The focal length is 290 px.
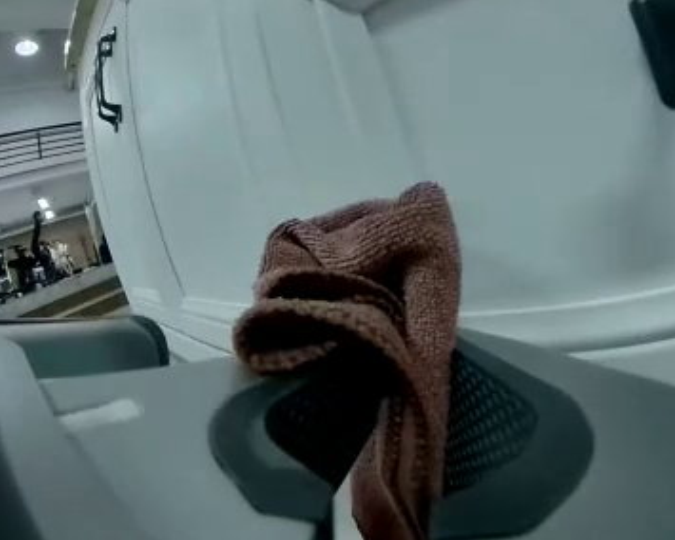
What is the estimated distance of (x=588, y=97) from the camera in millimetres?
49

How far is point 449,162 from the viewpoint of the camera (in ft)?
0.28

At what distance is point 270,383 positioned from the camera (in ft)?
0.26

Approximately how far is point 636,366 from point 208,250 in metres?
0.27

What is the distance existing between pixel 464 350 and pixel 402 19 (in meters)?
0.11

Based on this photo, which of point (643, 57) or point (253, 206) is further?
point (253, 206)

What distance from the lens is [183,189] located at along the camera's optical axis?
0.23 m

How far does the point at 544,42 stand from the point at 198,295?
316 millimetres

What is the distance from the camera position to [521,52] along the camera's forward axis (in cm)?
5.4

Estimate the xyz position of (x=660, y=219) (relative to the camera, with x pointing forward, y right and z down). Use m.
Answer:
(0.050, 0.093, -0.008)

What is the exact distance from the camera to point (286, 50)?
10.0cm

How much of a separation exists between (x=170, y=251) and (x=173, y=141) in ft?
0.41

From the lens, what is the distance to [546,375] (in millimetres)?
63

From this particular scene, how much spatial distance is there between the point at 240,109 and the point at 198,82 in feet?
0.21

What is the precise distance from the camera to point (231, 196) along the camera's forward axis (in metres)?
0.18

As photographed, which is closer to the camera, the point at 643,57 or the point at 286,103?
the point at 643,57

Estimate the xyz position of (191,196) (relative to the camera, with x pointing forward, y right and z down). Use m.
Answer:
(0.220, -0.117, -0.051)

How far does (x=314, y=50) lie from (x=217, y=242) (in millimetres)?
158

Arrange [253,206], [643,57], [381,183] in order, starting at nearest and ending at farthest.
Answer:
[643,57], [381,183], [253,206]

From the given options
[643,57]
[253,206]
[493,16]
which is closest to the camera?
[643,57]

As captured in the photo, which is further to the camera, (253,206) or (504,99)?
(253,206)

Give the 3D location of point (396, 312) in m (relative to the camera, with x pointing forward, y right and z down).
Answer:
(0.087, 0.017, 0.013)

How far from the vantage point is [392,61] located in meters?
0.08
